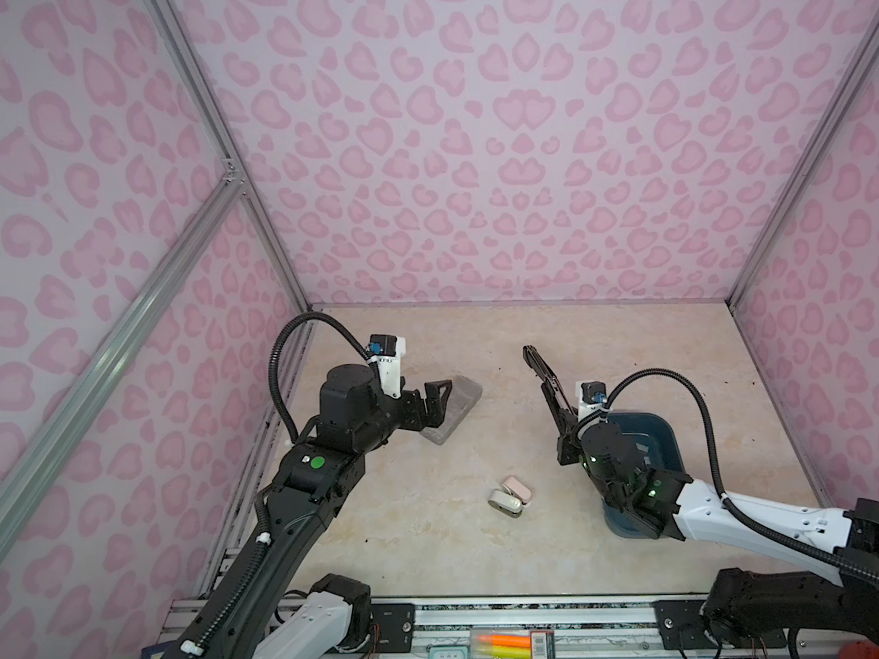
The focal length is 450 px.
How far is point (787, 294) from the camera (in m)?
1.07
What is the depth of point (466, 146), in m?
0.95
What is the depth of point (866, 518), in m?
0.45
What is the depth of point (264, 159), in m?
0.95
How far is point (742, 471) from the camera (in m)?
0.94
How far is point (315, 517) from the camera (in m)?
0.49
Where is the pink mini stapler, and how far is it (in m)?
(515, 487), 0.877 m
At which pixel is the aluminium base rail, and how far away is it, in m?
(650, 637), 0.740 m
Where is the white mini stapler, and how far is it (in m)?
(502, 501), 0.860 m
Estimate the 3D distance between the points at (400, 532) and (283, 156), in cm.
80.6
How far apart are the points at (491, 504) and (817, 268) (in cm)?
85.5
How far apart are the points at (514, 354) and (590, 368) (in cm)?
19.1
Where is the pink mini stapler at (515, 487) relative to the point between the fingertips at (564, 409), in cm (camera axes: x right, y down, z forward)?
-8.8, 15.8, 5.5
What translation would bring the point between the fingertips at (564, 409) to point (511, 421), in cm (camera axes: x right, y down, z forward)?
-9.0, 5.2, 18.2
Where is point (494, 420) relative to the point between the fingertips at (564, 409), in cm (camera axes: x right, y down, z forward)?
-12.9, 5.2, 18.7
